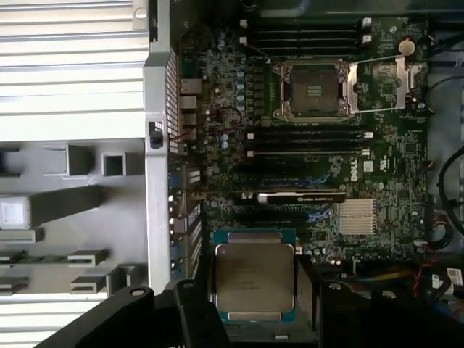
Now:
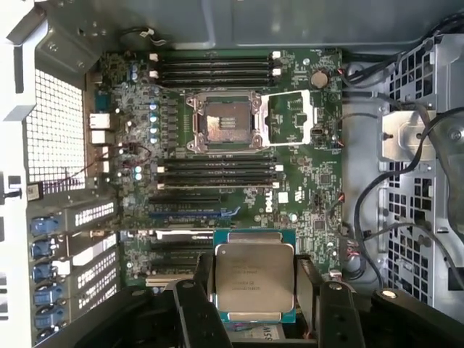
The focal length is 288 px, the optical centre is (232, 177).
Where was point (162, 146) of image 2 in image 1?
[247, 115]
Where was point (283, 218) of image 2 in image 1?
[368, 187]
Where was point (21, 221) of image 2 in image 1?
[160, 169]
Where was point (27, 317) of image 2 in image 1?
[166, 268]
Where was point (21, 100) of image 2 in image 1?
[154, 48]
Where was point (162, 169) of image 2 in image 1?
[251, 135]
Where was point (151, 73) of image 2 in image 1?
[241, 39]
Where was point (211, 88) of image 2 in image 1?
[297, 56]
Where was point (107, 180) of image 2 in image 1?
[193, 147]
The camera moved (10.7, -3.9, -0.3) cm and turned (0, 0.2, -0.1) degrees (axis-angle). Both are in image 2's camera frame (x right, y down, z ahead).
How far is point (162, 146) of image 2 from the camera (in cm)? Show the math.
Match in image 1: (247, 115)
Lens distortion: small
Without the rotation = (247, 115) rotated by (0, -0.2, 0.1) degrees = (246, 115)
Shift in x = 246 - 162 = 84 px
Pixels from centre = 246 - 232 = 14 px
Depth = (focal length * move right - pixels from centre * move ahead) / shift = (288 * 10.7 - 14 * (-0.3)) / 84 = (3081.6 - (-4.2)) / 84 = 3085.8 / 84 = 36.7 cm
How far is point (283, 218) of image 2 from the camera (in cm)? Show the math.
Match in image 1: (368, 187)
Lens distortion: small
Without the rotation = (368, 187) rotated by (0, -0.2, 0.1) degrees = (367, 187)
Shift in x = 367 - 283 = 84 px
Pixels from centre = 367 - 232 = 135 px
Depth = (focal length * move right - pixels from centre * move ahead) / shift = (288 * 10.7 - 135 * (-0.3)) / 84 = (3081.6 - (-40.5)) / 84 = 3122.1 / 84 = 37.2 cm
